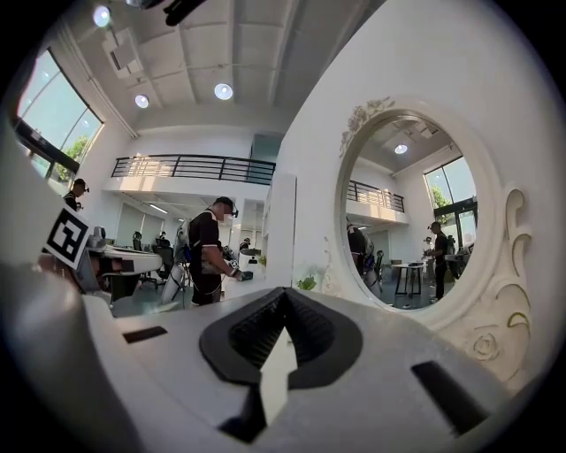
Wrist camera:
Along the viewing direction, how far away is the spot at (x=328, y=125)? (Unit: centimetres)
76
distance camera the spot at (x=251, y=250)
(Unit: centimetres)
242
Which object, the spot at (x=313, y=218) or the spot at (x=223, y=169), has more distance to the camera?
spot at (x=223, y=169)
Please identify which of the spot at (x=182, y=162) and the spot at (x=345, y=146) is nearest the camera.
spot at (x=345, y=146)
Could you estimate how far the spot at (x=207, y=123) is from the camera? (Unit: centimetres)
343
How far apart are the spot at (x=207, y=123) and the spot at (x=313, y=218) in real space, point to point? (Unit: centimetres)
491
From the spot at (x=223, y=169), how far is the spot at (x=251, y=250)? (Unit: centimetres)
250
